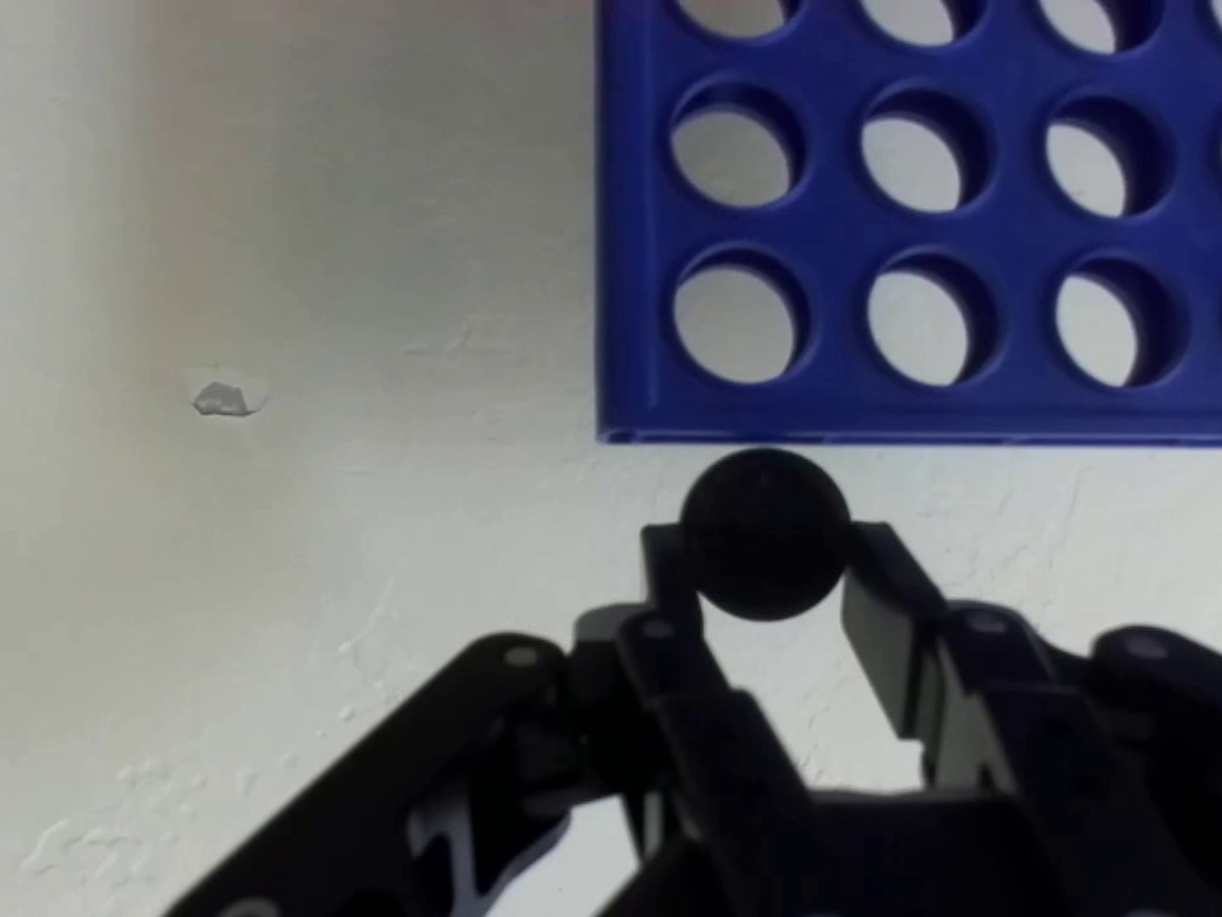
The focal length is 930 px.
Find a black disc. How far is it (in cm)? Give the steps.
Location: (763, 529)
Edge pixels: (751, 450), (783, 619)
Size in the image = √((783 - 751)² + (619 - 450)²) = 172 px
Physical size ≈ 3.1 cm
Depth = focal length × physical size / size in the image = 930 × 3.1 / 172 = 16.8 cm
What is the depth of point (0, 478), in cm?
21.7
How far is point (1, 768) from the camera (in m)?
0.212
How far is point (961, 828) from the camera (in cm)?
9.2
